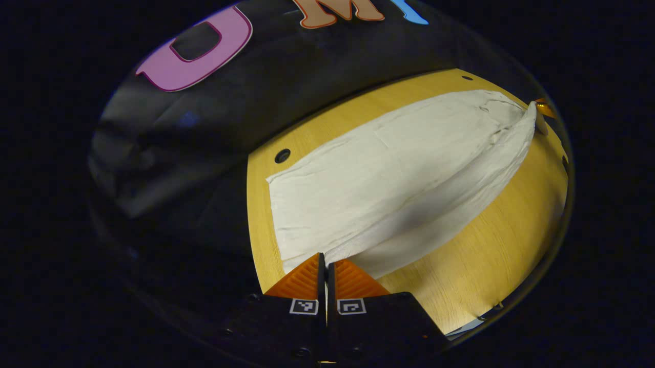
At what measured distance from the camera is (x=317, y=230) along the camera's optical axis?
27.7 cm

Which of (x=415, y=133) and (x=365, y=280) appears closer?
(x=365, y=280)

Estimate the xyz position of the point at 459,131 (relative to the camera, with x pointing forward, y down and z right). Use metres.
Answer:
(0.249, -0.129, 0.283)

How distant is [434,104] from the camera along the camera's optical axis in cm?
31.2

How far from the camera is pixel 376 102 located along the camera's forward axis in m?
0.404

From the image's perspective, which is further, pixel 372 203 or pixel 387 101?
pixel 387 101

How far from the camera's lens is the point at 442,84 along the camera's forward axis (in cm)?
34.6

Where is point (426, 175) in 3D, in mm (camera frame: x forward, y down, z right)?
(242, -17, 167)

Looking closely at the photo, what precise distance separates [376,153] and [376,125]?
0.099 metres

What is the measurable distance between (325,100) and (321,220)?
0.407 metres

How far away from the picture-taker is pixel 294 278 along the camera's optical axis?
3.74 inches

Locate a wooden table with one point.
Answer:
[476,266]

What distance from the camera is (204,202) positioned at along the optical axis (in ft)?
1.599

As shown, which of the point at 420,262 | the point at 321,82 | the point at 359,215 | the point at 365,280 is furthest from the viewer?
the point at 321,82

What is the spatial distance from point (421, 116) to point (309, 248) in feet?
1.322

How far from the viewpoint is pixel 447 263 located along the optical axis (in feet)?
0.528

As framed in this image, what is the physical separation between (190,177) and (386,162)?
0.612 meters

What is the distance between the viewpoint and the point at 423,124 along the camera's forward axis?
0.298 meters
